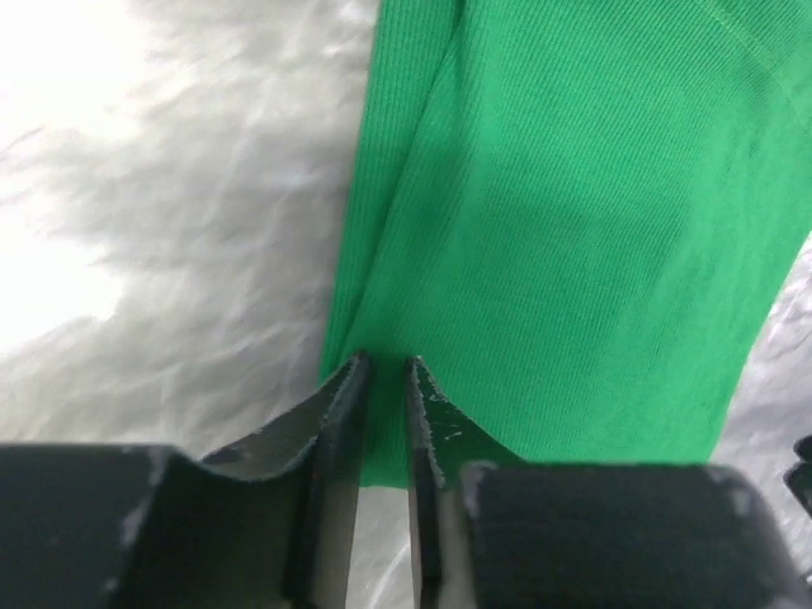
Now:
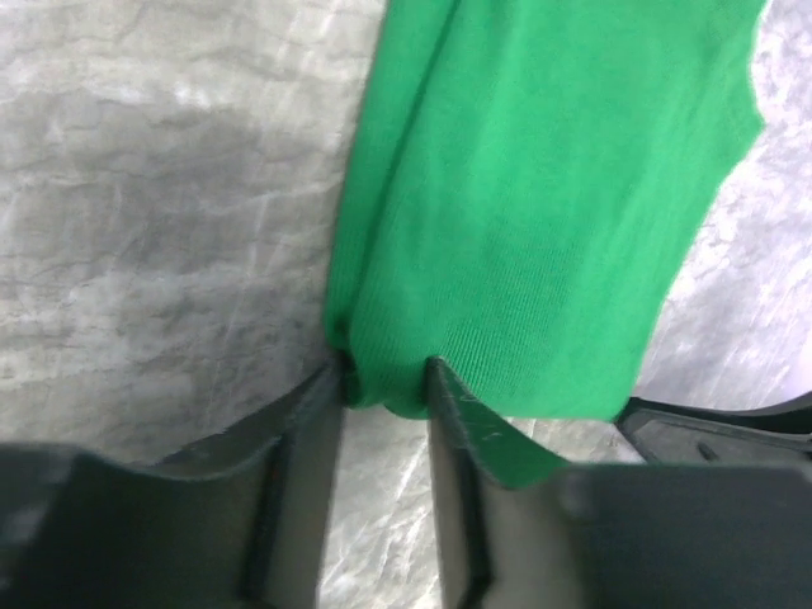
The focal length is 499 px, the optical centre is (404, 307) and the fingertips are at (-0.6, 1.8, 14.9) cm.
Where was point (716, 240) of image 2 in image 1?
[794, 314]
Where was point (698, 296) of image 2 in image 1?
[775, 378]
